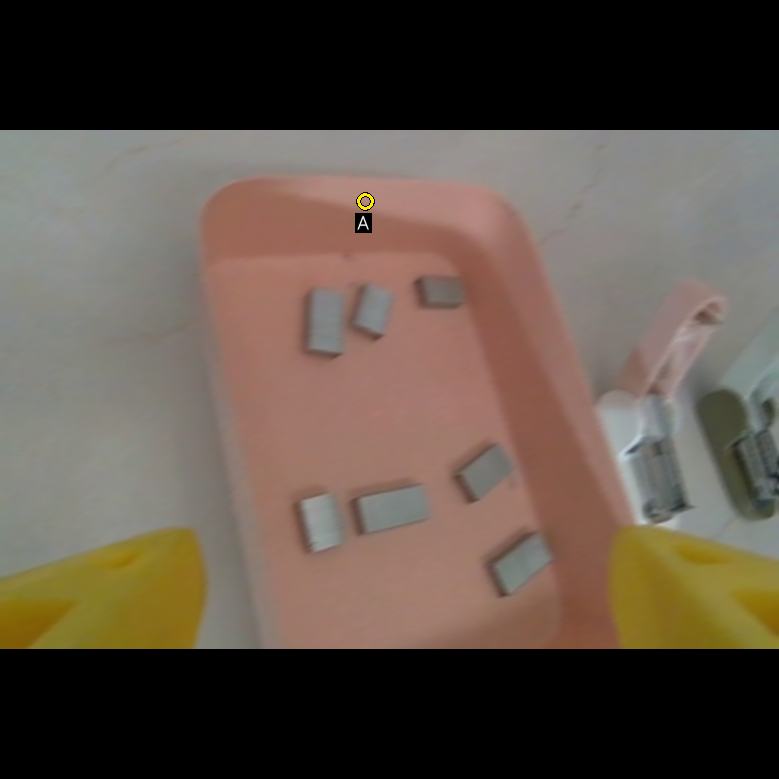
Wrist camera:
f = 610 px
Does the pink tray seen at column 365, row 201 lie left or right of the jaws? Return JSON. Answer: {"estimate": "left"}
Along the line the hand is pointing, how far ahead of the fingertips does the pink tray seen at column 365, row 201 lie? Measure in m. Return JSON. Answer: {"estimate_m": 0.15}
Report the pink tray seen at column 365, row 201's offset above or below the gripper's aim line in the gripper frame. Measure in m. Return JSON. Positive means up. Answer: {"up_m": 0.02}
